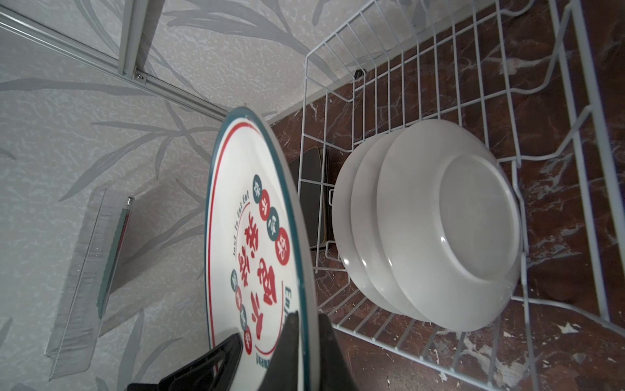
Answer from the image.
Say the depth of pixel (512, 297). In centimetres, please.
23.6
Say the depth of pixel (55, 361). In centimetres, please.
44.3
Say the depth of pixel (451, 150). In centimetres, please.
20.1
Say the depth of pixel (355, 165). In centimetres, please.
23.0
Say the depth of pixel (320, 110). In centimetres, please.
56.6
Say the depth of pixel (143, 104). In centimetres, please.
63.0
